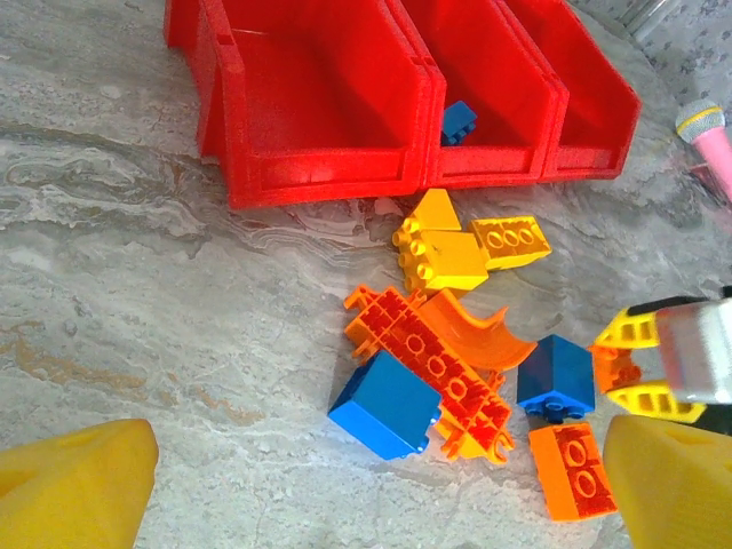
Using a camera frame where z increases straight out from the lens, is the z value of the blue brick seen at column 459, row 122 smaller than that of the blue lego seen at column 384, row 406?
Answer: no
False or true: from the camera, it is false that the blue lego seen at column 384, row 406 is right of the long orange lego seen at column 573, row 477?
Answer: true
Suppose a robot labels objects in order along a horizontal pass, and the long orange lego seen at column 573, row 477 gets an earlier label than the blue brick seen at column 459, row 122. Did it start at the right or left?
Answer: right
